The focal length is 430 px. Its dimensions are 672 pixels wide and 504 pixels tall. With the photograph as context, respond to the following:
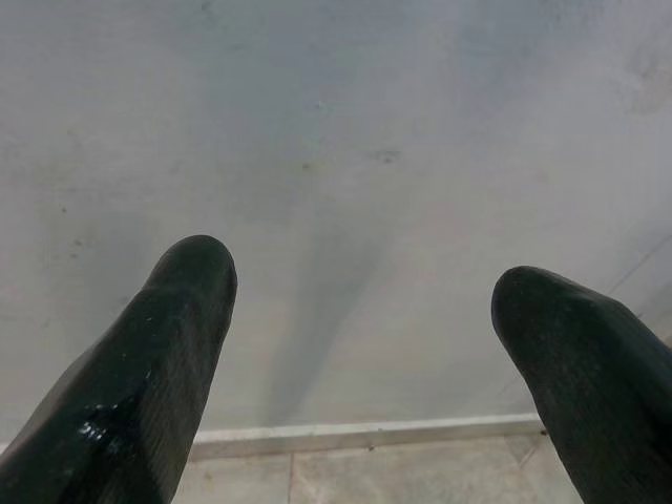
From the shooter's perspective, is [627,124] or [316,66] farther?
[627,124]

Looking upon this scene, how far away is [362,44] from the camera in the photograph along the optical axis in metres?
0.323

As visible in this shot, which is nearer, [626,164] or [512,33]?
[512,33]

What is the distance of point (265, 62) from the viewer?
0.318 meters

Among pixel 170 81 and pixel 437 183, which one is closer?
pixel 170 81

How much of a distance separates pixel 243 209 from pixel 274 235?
48mm

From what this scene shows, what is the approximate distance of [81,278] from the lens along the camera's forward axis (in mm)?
437

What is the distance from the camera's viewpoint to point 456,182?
0.445 metres

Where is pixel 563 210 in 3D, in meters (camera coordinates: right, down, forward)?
(0.268, -0.050, 0.510)

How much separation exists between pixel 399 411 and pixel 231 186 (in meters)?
0.636

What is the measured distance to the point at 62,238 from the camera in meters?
0.398

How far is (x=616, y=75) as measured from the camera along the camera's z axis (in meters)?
0.392

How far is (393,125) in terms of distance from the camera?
381 mm

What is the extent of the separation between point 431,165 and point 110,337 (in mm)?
393

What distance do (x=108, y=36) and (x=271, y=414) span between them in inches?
25.56

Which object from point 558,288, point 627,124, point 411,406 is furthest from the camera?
point 411,406

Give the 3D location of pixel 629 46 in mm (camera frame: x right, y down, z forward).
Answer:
(254, -181, 373)

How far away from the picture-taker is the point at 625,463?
0.063 metres

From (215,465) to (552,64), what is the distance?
2.721 feet

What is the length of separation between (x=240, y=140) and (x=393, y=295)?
0.972 ft

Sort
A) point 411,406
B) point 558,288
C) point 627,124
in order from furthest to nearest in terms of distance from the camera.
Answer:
point 411,406 → point 627,124 → point 558,288

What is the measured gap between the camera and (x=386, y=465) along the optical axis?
90.3 cm

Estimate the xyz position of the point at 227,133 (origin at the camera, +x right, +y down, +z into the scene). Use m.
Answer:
(-0.093, -0.098, 0.354)
